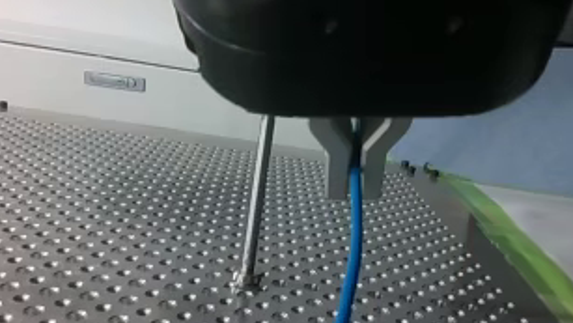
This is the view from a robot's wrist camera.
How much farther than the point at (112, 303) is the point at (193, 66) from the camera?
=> 34.9 in
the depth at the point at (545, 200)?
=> 26.4 in
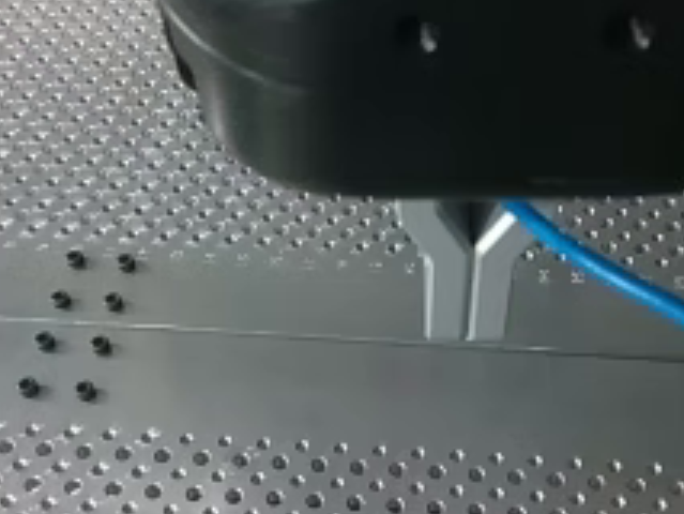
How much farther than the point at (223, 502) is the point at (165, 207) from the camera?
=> 5.3 in
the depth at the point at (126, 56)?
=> 28.2 in
